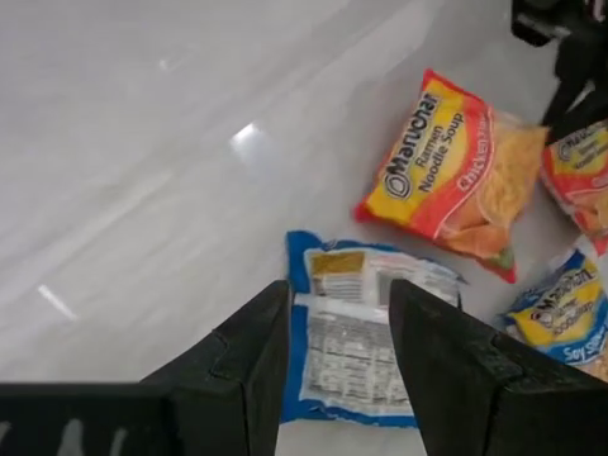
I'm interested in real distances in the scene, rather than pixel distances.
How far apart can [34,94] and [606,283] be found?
52.1 centimetres

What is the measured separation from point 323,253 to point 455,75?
255mm

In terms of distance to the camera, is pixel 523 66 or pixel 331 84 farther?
pixel 523 66

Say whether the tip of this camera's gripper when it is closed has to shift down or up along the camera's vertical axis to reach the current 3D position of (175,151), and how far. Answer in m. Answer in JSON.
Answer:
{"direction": "up", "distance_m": 0.066}

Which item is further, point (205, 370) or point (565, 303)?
point (565, 303)

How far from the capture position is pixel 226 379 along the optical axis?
0.191 feet

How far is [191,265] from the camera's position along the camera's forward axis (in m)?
0.233

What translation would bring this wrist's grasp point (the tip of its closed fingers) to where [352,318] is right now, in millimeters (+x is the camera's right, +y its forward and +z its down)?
(18, 131, 33)

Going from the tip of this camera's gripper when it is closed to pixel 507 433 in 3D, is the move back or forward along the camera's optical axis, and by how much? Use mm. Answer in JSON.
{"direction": "back", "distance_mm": 54}

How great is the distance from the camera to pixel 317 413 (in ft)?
0.761

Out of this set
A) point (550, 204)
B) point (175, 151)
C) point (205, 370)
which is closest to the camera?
point (205, 370)

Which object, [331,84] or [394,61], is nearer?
[331,84]

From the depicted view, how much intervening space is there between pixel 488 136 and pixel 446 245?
0.089 m

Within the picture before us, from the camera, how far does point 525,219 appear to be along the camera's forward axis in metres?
0.389

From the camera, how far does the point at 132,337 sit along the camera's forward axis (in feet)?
0.687

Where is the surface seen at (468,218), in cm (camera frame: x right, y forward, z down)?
(11.6, 29.1, -0.7)

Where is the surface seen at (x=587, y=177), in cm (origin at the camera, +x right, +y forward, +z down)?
(27.9, 40.0, -4.9)

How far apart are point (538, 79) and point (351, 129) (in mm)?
294

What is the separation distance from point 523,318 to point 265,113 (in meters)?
0.245

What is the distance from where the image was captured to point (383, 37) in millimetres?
358

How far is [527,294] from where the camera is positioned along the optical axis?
344 mm

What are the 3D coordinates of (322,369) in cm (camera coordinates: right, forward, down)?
(1.0, 23.3, 8.1)

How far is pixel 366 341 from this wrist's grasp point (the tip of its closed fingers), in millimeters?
142

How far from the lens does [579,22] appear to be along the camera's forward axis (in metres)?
0.300

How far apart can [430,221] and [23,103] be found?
25.2cm

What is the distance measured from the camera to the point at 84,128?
8.82 inches

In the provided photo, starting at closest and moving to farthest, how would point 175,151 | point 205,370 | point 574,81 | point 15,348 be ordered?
1. point 205,370
2. point 15,348
3. point 175,151
4. point 574,81
